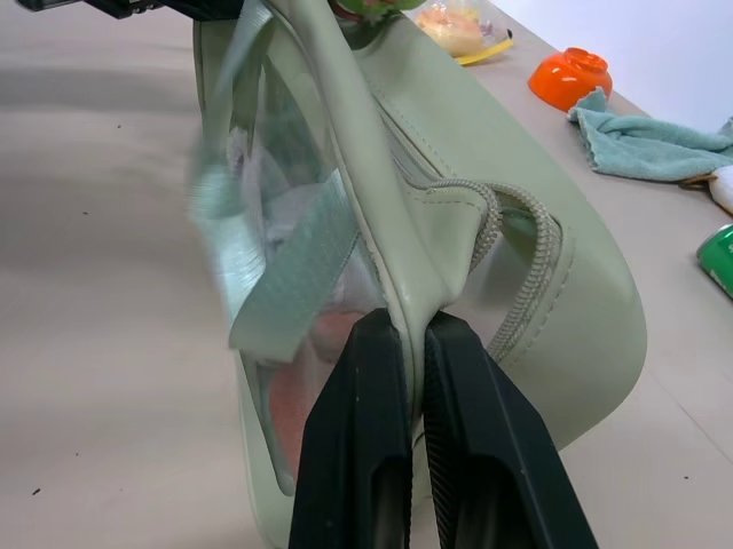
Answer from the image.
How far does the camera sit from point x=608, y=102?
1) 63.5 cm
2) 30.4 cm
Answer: 1) 63.5 cm
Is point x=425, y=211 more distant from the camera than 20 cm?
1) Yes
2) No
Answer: 2) No
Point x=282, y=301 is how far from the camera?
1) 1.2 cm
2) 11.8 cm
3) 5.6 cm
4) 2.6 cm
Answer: 2) 11.8 cm
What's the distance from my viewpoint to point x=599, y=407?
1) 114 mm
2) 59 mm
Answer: 1) 114 mm
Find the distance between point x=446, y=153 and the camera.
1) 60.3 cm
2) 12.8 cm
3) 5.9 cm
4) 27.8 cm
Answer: 2) 12.8 cm
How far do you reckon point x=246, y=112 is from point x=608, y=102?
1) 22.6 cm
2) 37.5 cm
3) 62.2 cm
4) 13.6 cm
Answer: 3) 62.2 cm
